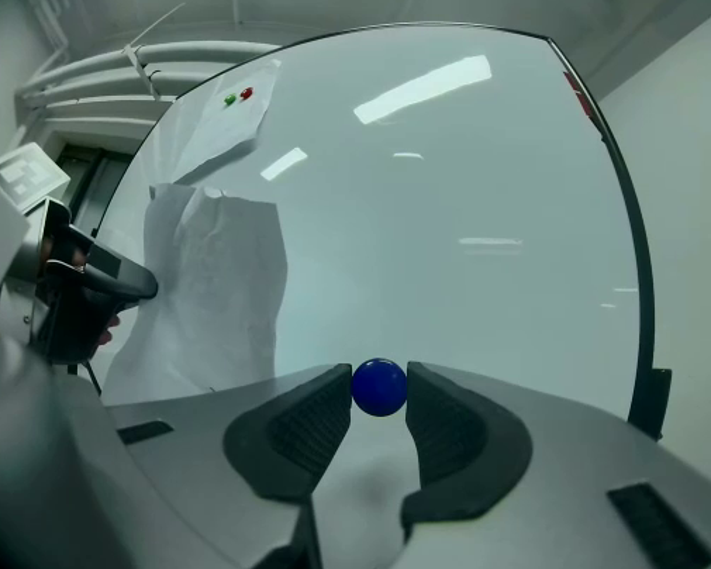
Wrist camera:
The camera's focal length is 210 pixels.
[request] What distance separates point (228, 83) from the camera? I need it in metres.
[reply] About 0.362 m.
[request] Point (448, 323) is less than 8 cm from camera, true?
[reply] No.
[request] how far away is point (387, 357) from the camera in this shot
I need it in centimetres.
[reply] About 14.4 cm.
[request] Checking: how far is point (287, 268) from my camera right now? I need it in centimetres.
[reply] About 18.0 cm.
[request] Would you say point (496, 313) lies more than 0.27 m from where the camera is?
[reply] No.
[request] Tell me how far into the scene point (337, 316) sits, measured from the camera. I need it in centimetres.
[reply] About 16.0 cm.
